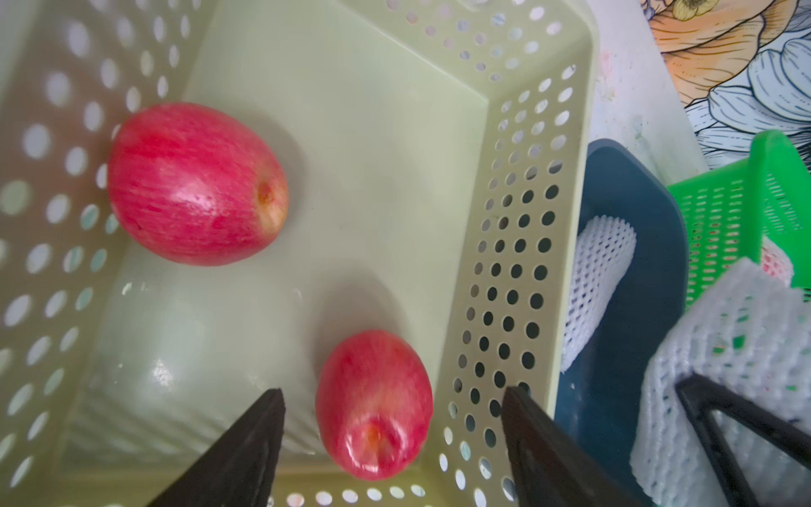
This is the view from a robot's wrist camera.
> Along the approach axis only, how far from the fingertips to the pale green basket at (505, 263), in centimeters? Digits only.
9.4
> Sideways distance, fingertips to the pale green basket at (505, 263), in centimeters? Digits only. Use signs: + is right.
+6.9
